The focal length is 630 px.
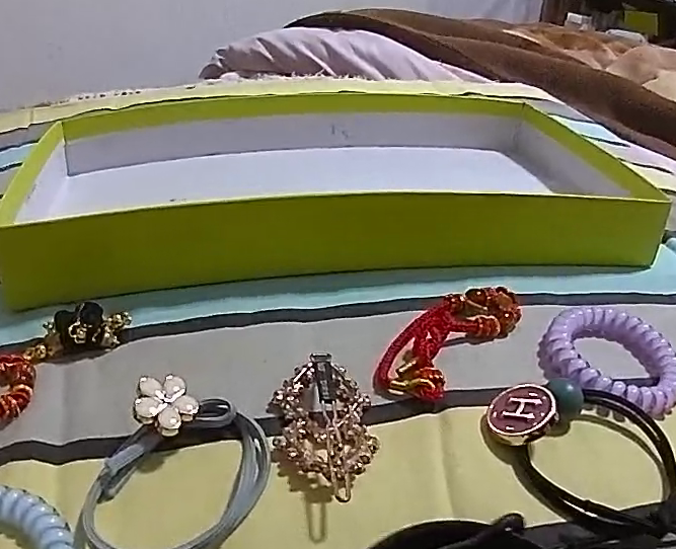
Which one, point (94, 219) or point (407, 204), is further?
point (407, 204)

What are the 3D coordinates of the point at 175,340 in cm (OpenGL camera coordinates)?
(-5.3, -2.0, -19.8)

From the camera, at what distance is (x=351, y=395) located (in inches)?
6.93

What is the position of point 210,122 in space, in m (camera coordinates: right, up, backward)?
(-0.070, 0.089, -0.342)

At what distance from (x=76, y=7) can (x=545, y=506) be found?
4.546 feet

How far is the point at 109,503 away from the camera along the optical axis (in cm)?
13.9

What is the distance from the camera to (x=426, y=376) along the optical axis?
0.179 metres

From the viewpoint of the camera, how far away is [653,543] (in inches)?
5.24

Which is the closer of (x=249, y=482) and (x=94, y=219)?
(x=249, y=482)

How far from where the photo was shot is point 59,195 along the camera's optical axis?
0.302 m

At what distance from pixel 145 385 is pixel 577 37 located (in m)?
1.108

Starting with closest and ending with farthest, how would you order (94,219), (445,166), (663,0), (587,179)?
(94,219), (587,179), (445,166), (663,0)

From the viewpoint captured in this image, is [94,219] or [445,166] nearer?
[94,219]

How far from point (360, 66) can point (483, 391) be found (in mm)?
598

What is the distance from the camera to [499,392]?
182 millimetres

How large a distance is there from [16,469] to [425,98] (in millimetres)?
304

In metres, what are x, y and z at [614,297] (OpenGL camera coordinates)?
(0.113, -0.004, -0.241)

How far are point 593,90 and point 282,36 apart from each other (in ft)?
1.301

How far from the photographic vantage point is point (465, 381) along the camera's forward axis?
0.611 ft

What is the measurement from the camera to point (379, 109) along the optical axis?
1.193ft

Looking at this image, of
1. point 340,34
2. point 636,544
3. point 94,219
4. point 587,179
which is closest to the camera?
point 636,544

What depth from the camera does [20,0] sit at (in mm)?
1102

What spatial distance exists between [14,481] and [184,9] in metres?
1.443
